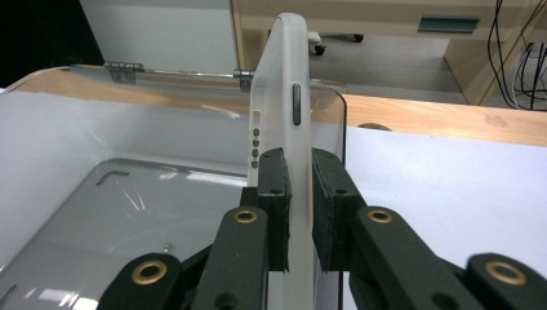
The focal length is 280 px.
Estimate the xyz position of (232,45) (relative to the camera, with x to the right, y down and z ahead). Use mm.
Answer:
(-190, -519, 1336)

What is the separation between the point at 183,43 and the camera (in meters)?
1.359

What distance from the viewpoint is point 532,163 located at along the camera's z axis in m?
0.263

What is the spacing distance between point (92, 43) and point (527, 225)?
1505 mm

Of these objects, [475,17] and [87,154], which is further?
[475,17]

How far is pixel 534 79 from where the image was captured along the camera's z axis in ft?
4.176

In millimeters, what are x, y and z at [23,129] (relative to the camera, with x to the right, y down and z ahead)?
(-183, -18, 204)

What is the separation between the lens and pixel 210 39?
132.6cm

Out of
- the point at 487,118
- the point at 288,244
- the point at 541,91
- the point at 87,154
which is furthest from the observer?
the point at 541,91

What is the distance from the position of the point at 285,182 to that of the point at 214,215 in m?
0.164

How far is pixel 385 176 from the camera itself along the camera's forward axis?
0.839 feet

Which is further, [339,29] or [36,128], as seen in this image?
[339,29]

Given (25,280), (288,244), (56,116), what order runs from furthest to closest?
(56,116) → (25,280) → (288,244)

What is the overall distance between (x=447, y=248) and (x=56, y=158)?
320 mm

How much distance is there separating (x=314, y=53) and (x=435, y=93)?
2.438 ft

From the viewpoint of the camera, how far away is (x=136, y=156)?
0.926 ft

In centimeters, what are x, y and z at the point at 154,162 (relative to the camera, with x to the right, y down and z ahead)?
(-11.7, 0.7, 27.7)

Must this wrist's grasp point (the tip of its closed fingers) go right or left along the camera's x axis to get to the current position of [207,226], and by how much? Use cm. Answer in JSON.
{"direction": "left", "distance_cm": 6.1}

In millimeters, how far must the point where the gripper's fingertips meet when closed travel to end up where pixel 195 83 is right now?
129

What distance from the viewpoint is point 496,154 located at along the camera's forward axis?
272 mm

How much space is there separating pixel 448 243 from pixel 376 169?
8.3 cm

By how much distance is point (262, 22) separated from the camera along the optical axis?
126.6 cm

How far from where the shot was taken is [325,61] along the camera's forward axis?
1.702m

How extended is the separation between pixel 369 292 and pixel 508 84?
64.03 inches

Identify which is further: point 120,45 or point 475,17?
point 120,45

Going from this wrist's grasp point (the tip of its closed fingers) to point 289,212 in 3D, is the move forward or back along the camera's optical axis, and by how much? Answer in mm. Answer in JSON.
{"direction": "back", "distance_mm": 26}

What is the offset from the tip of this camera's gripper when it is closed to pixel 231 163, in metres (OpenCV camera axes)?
(-0.049, 0.002, 0.160)
